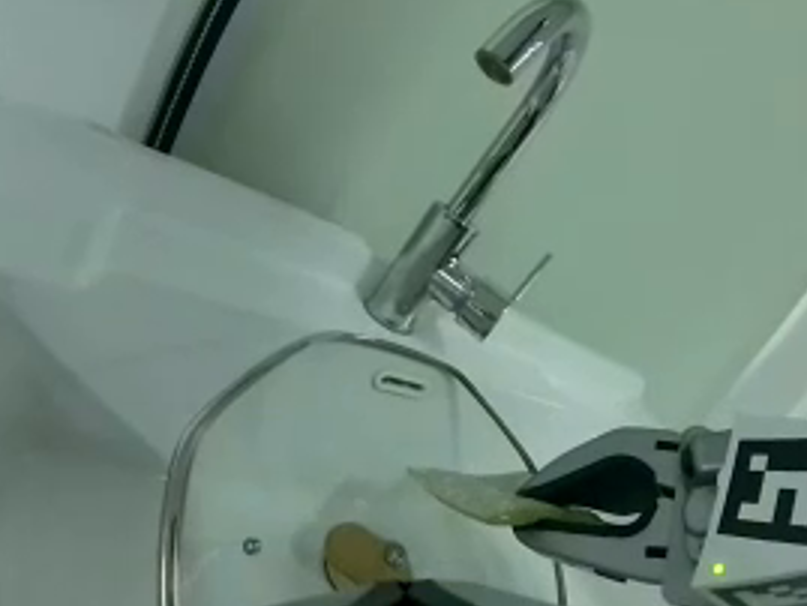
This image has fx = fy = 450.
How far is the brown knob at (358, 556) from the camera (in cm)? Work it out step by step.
Actual size ≈ 5.8 cm
Endpoints: (322, 556), (406, 556)
Size in the image = 406 − 322 = 84 px
Distance from the camera = focal length × actual size ÷ size in the image = 450 × 5.8 ÷ 84 = 31.1 cm
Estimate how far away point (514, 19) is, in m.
0.196
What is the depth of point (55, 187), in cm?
26.0
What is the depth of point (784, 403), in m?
1.121
